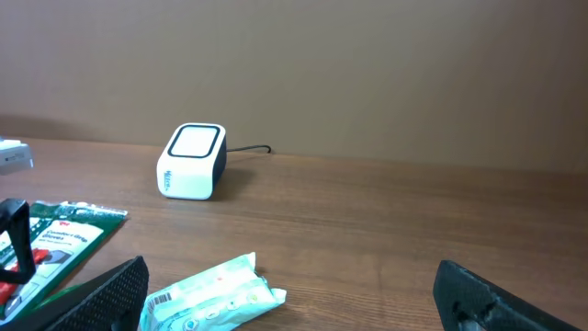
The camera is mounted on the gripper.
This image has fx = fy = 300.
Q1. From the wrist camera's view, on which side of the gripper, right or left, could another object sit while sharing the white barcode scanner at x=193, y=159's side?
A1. left

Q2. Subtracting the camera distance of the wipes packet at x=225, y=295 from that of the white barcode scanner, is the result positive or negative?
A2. positive

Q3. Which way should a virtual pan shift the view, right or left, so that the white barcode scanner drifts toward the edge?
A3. right

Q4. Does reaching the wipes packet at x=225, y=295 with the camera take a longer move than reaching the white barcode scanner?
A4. no

